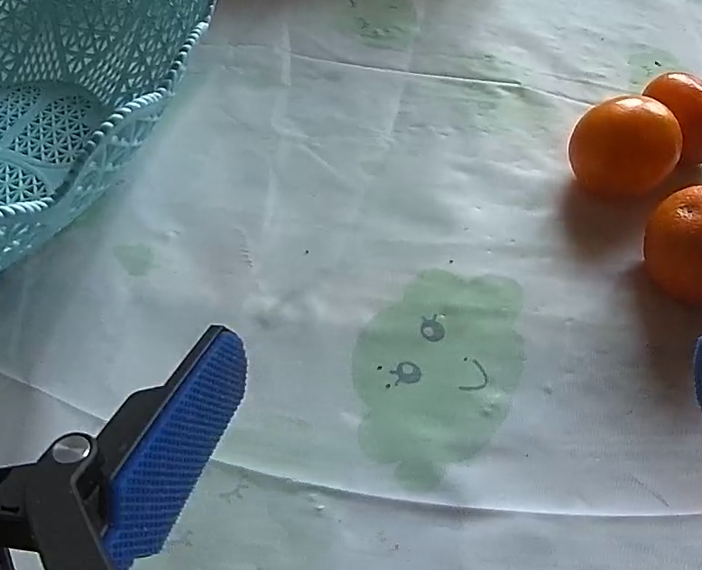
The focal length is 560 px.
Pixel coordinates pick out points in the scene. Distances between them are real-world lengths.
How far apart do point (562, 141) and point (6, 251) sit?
19.9cm

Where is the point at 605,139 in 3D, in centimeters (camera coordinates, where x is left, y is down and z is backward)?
(-8.5, -4.8, -16.7)

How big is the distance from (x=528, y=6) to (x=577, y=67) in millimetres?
60

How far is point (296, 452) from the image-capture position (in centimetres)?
13.9

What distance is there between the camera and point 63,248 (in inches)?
6.82

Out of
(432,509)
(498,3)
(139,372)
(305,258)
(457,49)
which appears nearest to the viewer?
(432,509)

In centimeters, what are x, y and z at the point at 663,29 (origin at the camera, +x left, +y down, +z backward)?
(-18.0, -14.6, -25.9)

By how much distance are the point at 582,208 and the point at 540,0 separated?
16.2cm

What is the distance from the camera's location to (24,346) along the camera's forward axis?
15.2cm

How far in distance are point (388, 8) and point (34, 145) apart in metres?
0.19

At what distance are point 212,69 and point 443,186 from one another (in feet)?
0.39

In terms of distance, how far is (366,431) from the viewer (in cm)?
14.1

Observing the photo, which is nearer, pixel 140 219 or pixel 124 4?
pixel 140 219

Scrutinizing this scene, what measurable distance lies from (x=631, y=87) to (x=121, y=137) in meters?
0.22

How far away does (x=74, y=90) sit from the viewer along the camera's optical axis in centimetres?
21.9

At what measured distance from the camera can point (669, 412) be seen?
0.14 metres

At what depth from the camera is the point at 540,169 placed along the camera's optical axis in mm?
193

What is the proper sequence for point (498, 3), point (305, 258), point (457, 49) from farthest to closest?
point (498, 3) > point (457, 49) > point (305, 258)

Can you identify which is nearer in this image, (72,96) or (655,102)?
(655,102)

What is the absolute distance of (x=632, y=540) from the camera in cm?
12.0

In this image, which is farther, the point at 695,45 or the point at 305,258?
the point at 695,45

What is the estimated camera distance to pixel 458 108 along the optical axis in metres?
0.21

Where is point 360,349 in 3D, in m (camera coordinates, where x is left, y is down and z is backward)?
(-0.002, 0.018, -0.154)
